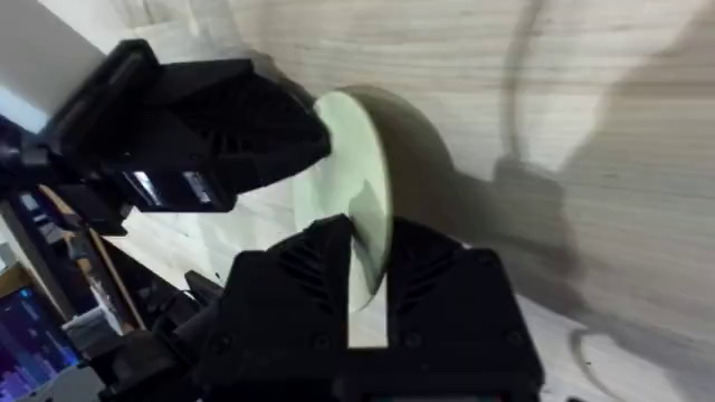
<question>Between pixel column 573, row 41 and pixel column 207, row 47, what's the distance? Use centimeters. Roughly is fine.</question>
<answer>About 23 centimeters</answer>
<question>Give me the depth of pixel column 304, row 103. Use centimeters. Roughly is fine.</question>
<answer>About 24 centimeters</answer>
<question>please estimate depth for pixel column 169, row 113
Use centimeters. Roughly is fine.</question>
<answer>About 21 centimeters</answer>
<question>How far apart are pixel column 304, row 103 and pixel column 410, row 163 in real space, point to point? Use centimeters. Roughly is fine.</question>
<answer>About 8 centimeters</answer>
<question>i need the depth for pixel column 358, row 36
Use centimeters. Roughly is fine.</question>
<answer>About 19 centimeters</answer>
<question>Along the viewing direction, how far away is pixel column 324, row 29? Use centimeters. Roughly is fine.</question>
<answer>About 21 centimeters</answer>
